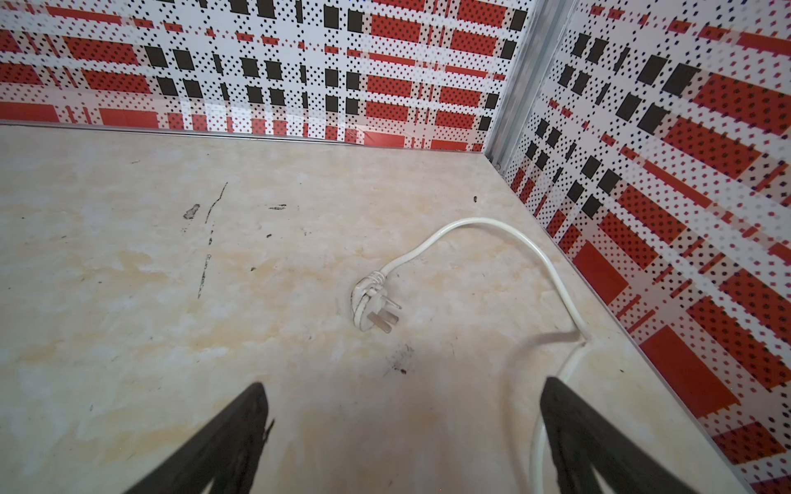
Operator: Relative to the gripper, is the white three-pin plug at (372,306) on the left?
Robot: Yes.
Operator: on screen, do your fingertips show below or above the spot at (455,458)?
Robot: Above.
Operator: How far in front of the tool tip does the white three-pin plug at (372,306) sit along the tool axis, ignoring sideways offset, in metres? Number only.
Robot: 0.091
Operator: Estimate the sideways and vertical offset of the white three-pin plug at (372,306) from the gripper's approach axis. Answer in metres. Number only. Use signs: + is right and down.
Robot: -0.017, 0.037
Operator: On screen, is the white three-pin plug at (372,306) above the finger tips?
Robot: Yes.
